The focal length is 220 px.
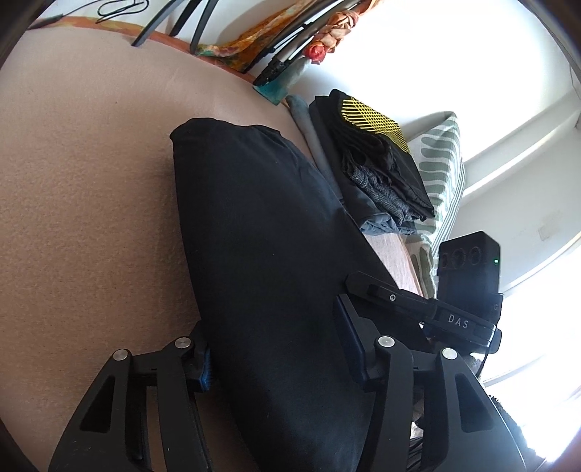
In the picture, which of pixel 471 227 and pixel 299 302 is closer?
pixel 299 302

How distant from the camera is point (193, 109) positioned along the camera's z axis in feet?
0.592

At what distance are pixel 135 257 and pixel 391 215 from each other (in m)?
0.330

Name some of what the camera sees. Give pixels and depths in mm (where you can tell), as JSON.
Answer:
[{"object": "pink blanket", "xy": [91, 200]}, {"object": "black pants", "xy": [254, 236], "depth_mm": 115}, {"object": "green-striped pillow", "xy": [443, 156], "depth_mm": 554}]

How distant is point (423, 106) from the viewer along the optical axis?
49.1cm

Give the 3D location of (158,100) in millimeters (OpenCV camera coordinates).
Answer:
(-116, -131, 150)

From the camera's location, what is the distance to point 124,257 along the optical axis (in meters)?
0.095

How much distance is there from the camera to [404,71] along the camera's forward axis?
0.376 metres

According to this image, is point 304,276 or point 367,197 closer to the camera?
point 304,276

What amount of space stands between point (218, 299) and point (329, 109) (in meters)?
0.350

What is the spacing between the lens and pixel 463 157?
2.686ft

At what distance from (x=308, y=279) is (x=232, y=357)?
6.1 cm

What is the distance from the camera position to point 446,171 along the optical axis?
21.92 inches

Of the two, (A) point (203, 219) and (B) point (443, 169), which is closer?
(A) point (203, 219)

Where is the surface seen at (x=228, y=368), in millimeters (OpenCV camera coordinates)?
(-23, 50, 80)

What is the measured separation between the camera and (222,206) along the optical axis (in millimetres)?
110

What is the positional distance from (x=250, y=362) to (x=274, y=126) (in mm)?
291

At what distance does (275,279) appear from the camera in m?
0.112
